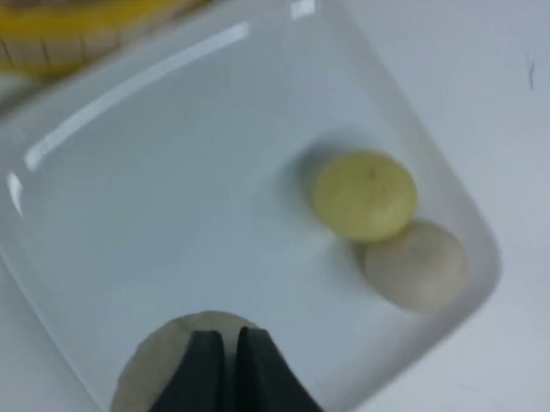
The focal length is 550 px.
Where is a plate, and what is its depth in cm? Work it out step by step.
Pixel: (142, 175)
Opposite edges: (52, 338), (419, 121)
Size in the image = sqrt((419 - 52)^2 + (338 - 121)^2) = 426 px
Real size: about 25.1 cm
Depth = focal length * real size / size in the image = 550 * 25.1 / 426 = 32.4 cm
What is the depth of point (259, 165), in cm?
31.6
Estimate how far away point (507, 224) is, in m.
0.349
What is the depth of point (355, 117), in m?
0.331
